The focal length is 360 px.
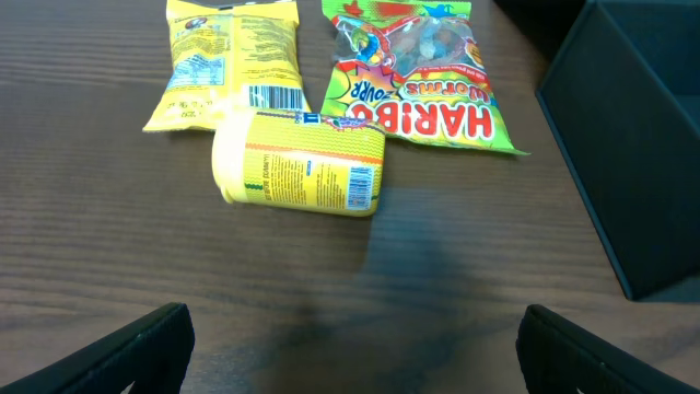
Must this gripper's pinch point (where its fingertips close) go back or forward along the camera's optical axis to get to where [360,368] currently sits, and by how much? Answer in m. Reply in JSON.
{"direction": "forward", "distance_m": 0.085}

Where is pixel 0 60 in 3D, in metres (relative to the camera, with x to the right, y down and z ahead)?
(-0.298, -0.116, 0.299)

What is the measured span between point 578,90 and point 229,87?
24.6 cm

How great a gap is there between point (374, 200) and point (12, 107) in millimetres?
290

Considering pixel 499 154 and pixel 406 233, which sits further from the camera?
pixel 499 154

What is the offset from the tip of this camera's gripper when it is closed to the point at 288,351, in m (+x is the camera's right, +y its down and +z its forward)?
(-0.033, 0.046, 0.088)

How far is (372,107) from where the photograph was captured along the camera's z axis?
0.843 feet

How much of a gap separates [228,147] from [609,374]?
0.600 ft

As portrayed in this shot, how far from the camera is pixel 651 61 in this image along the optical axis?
0.27 metres

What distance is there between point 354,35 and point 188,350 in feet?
0.86

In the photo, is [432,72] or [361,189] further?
[432,72]

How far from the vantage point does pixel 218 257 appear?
21.0cm

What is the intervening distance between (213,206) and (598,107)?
0.26m

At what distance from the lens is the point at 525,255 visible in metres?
0.22

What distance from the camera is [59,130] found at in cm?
25.9

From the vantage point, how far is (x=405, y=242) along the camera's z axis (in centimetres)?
22.0

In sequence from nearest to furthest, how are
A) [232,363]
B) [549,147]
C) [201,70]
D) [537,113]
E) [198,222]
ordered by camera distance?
[232,363], [198,222], [201,70], [549,147], [537,113]

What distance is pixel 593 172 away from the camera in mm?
236

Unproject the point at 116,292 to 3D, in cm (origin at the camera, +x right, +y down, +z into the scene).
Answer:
(-13.2, 5.3, 19.6)

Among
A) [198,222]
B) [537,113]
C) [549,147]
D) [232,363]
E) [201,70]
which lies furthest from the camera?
[537,113]

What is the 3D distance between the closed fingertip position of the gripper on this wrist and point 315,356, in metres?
0.10

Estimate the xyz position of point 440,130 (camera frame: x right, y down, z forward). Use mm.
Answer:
(62, -48, 254)

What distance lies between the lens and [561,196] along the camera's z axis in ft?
0.80

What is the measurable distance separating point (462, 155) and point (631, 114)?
10.1 centimetres

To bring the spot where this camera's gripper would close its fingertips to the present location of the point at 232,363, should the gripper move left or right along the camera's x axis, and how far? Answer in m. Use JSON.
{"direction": "left", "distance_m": 0.060}

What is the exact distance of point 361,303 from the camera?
7.81 inches
